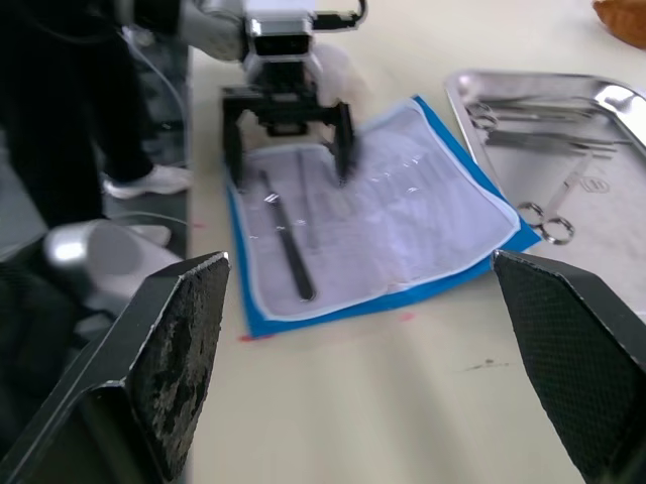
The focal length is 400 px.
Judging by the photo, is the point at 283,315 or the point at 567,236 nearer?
the point at 283,315

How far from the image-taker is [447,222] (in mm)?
263

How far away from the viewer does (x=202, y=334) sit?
7.8cm

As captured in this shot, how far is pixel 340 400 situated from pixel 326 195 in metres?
0.149

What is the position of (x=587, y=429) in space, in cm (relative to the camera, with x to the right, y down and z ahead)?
(4.5, 3.2, 6.6)

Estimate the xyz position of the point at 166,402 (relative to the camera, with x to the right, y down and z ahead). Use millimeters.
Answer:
(-25, 26, 63)

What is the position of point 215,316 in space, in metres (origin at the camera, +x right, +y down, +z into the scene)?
(-0.024, 0.018, 0.090)

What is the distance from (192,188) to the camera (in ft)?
0.998

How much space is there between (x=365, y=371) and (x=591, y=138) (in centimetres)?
33.0

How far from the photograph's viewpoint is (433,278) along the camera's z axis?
0.239 m

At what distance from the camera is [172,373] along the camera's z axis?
0.212 ft

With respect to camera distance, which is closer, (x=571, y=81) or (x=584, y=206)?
(x=584, y=206)

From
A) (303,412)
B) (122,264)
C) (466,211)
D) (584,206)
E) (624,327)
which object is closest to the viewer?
(624,327)

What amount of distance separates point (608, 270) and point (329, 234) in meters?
0.195

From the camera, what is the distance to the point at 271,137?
0.344 metres

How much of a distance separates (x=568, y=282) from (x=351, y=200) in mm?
225

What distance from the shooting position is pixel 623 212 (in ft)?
1.025

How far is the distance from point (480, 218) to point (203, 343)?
0.716 feet

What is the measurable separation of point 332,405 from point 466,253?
12.3 cm

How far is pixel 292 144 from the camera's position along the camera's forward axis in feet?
1.101

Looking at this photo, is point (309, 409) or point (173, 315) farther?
point (309, 409)

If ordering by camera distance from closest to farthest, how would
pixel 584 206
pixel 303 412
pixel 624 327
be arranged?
pixel 624 327 → pixel 303 412 → pixel 584 206

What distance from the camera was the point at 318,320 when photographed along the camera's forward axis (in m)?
0.229
